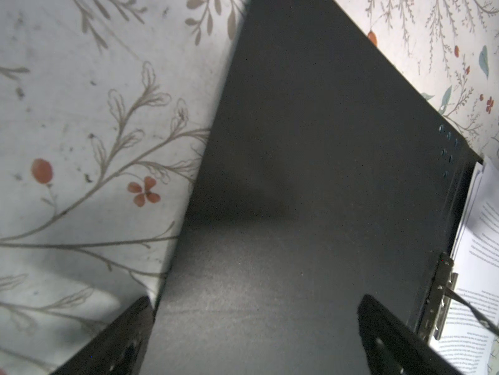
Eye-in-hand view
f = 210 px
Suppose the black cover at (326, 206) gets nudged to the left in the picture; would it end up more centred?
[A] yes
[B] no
[A] yes
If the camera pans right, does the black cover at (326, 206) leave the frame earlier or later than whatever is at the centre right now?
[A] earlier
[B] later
[B] later
